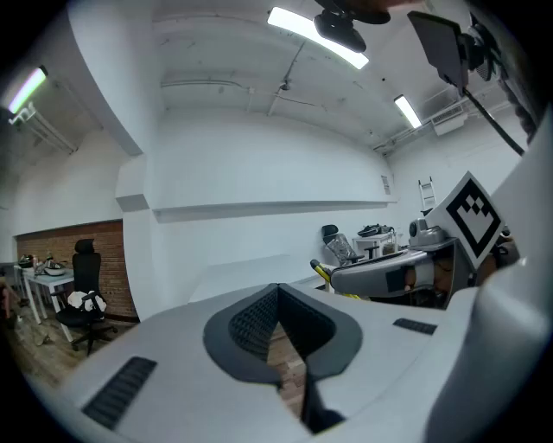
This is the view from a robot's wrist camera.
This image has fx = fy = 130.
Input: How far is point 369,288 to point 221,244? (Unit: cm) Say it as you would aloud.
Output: One hundred sixty-three centimetres
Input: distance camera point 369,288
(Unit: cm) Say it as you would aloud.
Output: Ten centimetres
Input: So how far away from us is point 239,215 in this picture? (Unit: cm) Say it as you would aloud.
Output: One hundred sixty-five centimetres
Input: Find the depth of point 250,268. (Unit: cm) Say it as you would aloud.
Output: One hundred twenty centimetres
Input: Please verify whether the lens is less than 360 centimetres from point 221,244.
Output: Yes
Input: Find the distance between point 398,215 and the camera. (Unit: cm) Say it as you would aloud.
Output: Three hundred thirty-six centimetres
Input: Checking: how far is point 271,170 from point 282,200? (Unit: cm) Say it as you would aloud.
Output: Forty-six centimetres
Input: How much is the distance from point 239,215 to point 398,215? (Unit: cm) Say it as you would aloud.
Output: Four hundred seventy-eight centimetres
